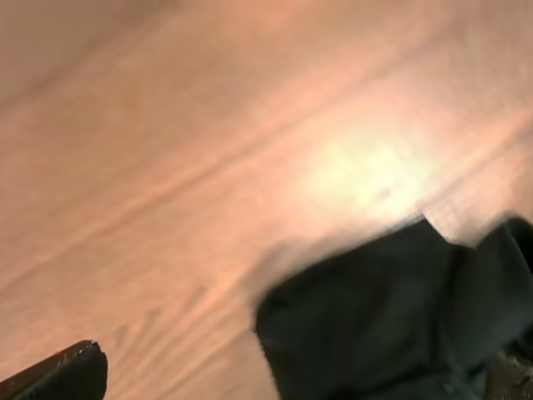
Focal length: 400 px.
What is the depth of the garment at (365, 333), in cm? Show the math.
True size: about 19.4 cm
Endpoints: (258, 337), (523, 329)
Apparent size = sqrt((523 - 258)^2 + (337 - 329)^2) = 265 px
Depth = focal length * true size / apparent size = 400 * 19.4 / 265 = 29.3 cm
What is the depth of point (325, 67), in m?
0.344
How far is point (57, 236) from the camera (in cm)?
37.6
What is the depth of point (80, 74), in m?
0.384
